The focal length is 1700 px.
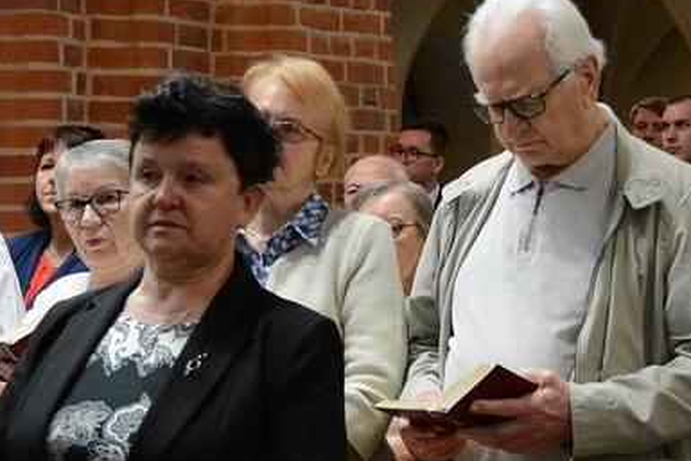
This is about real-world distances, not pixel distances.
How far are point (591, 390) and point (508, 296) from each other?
1.09 ft

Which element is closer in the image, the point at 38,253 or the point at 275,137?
the point at 275,137

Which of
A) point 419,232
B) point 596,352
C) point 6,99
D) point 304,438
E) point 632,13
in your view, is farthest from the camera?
point 632,13

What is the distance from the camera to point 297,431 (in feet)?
8.38

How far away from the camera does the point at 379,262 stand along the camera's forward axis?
11.8 ft

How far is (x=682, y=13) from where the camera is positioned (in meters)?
13.4

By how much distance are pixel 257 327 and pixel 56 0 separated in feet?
11.8

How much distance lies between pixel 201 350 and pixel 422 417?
1.85 ft

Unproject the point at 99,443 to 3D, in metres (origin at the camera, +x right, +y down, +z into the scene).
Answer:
(-0.37, 0.32, 2.58)

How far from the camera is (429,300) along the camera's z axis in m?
3.51

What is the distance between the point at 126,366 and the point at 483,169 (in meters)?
1.06

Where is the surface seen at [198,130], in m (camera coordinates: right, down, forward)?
(-0.23, -0.16, 2.66)

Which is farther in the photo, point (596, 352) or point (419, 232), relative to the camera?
point (419, 232)

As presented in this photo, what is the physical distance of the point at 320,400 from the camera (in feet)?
8.50

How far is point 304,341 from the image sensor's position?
2.60 m

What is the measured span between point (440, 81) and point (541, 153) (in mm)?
16419

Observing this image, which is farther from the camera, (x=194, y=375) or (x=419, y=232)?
(x=419, y=232)

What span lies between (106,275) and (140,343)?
4.39 ft

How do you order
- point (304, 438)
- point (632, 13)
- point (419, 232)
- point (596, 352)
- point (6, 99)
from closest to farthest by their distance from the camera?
1. point (304, 438)
2. point (596, 352)
3. point (419, 232)
4. point (6, 99)
5. point (632, 13)

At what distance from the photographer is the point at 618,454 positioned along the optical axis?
304cm

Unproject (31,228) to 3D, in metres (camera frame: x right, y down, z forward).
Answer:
(-1.07, -0.01, 5.86)

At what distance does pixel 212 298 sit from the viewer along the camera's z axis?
8.79ft

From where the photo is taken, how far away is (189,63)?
247 inches
